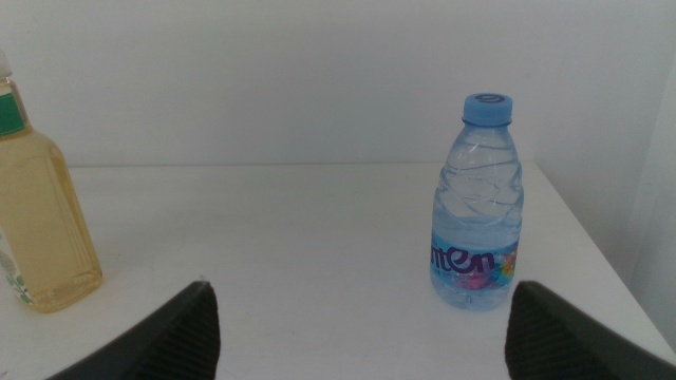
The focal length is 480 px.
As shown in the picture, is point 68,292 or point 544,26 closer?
point 68,292

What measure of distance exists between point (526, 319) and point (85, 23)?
0.619 m

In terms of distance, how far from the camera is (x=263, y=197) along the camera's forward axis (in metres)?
0.562

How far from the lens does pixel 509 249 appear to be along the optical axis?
1.147ft

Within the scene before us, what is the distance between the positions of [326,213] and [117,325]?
23.2cm

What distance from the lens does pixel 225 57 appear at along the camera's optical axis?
583 millimetres

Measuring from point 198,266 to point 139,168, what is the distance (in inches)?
10.80

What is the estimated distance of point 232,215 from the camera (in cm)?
52.4

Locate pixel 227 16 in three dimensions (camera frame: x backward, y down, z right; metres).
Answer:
(-0.560, -0.202, -0.129)

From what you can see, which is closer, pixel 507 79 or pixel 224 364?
pixel 224 364

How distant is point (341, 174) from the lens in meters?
0.613

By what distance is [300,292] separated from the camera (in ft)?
1.331

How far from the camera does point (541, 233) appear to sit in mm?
484

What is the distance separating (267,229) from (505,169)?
0.260m

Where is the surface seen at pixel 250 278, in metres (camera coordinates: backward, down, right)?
(-0.423, 0.079, -0.077)

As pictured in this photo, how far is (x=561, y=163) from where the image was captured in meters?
0.629

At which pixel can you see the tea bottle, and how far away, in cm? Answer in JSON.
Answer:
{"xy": [43, 221], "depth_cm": 36.6}

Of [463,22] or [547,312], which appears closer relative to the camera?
[547,312]

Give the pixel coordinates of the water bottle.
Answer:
(477, 211)
